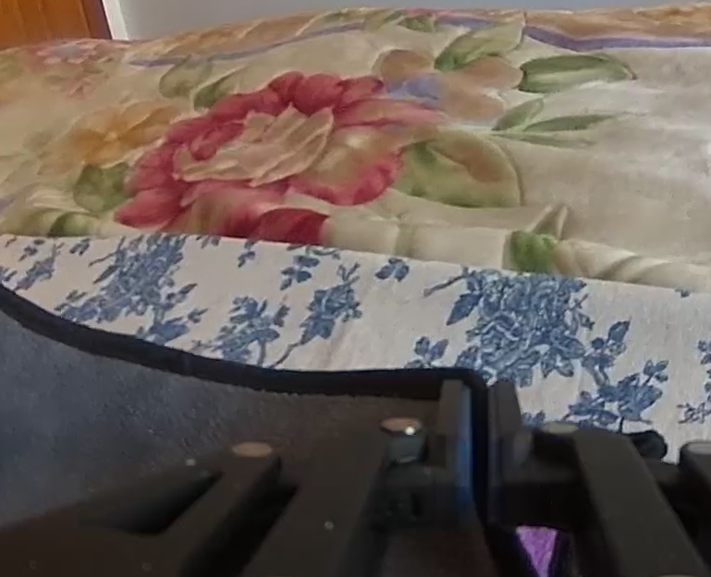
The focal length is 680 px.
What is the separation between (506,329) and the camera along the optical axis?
0.294 meters

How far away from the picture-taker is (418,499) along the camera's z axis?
0.301 feet

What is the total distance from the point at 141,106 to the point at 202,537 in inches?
27.84

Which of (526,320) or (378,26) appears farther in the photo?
(378,26)

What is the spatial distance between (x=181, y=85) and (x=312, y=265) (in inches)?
17.88

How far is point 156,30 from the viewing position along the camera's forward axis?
1.851m

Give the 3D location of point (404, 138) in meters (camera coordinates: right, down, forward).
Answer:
(0.036, -0.115, 0.517)

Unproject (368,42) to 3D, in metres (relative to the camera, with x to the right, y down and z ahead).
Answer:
(0.008, -0.254, 0.678)

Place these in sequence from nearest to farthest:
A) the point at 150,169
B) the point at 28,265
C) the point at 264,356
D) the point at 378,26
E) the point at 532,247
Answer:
the point at 264,356 → the point at 532,247 → the point at 28,265 → the point at 150,169 → the point at 378,26

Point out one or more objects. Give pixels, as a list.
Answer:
- towel [42,406]

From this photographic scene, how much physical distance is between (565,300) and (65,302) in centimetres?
28.8

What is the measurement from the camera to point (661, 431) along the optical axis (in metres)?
0.230

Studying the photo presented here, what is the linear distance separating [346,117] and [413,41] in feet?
0.505

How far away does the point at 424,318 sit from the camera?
31.2cm

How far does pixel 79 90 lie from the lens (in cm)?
78.7

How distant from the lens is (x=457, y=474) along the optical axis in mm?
96

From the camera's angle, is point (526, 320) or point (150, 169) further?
point (150, 169)

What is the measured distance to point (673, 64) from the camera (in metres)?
0.511
